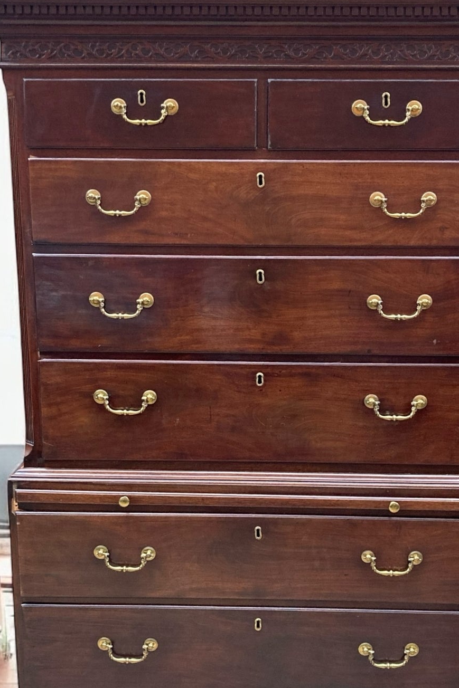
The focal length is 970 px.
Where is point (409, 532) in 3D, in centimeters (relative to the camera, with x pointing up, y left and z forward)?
(-39, -37, 199)

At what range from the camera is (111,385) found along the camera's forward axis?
80.7 inches

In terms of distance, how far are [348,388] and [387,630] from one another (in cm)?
52

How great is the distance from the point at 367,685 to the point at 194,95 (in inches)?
50.0

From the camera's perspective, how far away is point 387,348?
201 centimetres

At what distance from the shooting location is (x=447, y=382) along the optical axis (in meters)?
2.01

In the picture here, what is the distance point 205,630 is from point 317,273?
79cm

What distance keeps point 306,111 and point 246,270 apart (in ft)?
1.10

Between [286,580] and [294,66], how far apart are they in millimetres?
1045

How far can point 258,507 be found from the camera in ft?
6.59

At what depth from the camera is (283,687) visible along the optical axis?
202 centimetres

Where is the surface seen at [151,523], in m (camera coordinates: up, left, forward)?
(-0.38, 0.16, 2.02)

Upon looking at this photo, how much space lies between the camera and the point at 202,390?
2036 mm

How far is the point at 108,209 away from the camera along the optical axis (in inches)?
79.5

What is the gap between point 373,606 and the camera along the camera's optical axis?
201cm

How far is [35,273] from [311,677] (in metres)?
1.03

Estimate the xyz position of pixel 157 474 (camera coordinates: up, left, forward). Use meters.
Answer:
(-0.28, 0.15, 2.04)

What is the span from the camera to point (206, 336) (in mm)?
2027
